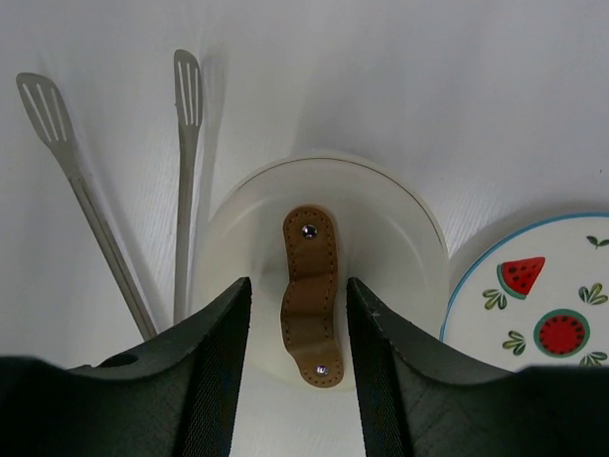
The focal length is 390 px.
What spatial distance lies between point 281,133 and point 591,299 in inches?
10.82

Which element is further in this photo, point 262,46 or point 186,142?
point 186,142

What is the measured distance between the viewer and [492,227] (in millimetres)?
303

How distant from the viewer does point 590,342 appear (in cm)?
30.5

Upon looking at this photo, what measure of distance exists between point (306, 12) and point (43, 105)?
0.775 feet

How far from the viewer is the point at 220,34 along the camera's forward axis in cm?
30.2

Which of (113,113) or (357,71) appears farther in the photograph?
(113,113)

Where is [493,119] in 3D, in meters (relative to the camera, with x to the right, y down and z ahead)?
(0.141, -0.081, 0.288)

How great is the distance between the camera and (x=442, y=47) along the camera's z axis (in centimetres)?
28.3

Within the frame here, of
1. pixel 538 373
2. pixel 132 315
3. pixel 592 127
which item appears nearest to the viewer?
pixel 538 373

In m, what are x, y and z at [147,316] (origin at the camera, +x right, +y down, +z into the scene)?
(-0.144, 0.080, 0.355)

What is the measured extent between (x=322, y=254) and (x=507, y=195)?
0.220 m

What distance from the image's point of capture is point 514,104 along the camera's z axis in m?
0.285

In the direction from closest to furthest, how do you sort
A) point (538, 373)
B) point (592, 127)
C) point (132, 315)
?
point (538, 373), point (592, 127), point (132, 315)

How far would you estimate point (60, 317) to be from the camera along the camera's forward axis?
1.209ft

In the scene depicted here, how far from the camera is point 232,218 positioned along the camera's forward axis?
150 millimetres

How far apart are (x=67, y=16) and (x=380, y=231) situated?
0.330m

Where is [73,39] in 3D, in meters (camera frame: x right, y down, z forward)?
(-0.190, -0.156, 0.317)

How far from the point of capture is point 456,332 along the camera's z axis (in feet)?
1.034

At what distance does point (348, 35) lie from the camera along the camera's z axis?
0.952 feet

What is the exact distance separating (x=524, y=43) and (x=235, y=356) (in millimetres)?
295

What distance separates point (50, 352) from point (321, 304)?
0.360m

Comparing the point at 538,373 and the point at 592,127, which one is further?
the point at 592,127
